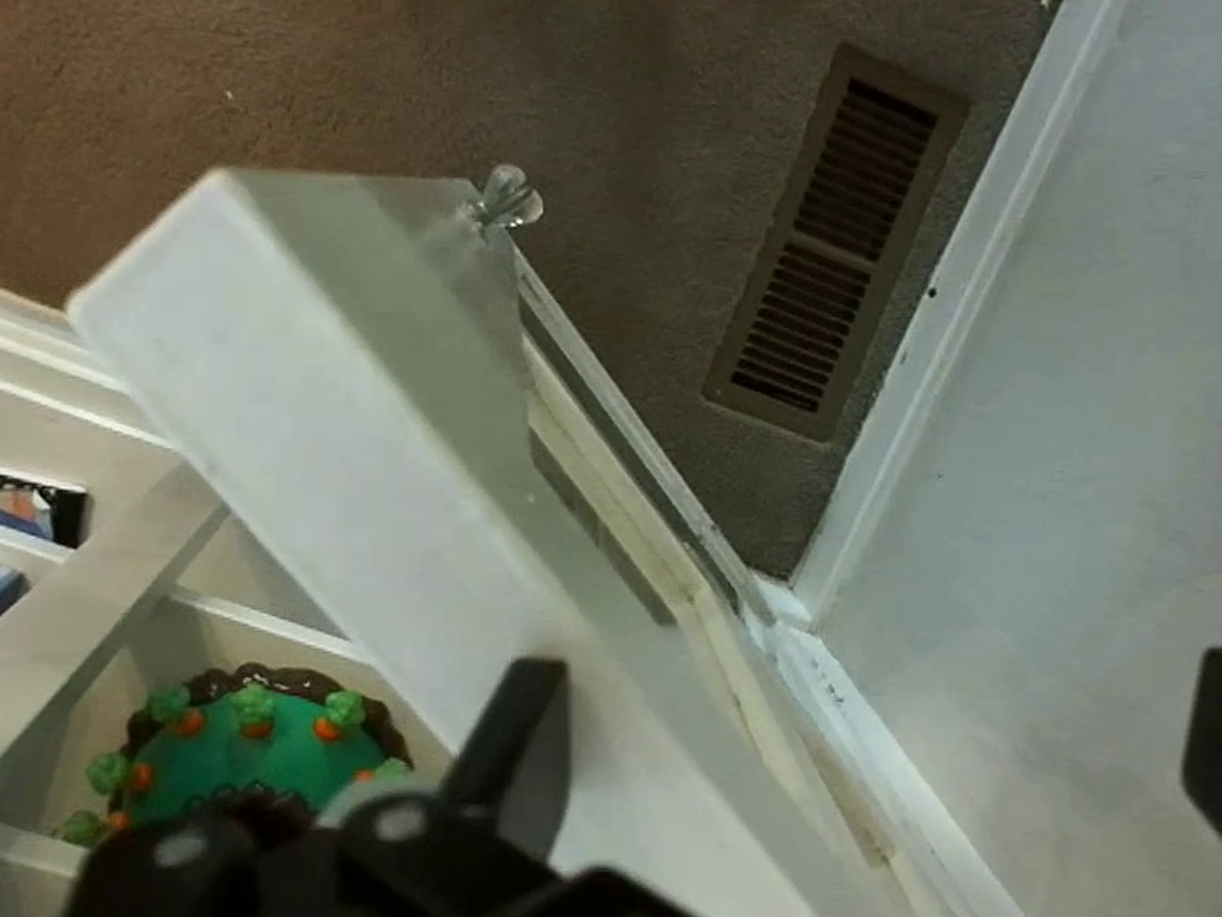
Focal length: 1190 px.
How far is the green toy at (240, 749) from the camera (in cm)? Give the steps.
True span ≈ 17.6 cm
Edge pixels: (94, 759), (402, 738)
Apparent span = sqrt((402 - 94)^2 + (759 - 738)^2) = 309 px
Distance from the camera = focal length * true span / apparent span = 1190 * 17.6 / 309 = 67.8 cm
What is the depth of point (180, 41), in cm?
99.2
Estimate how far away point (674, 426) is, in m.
1.152
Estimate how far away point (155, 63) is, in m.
0.994
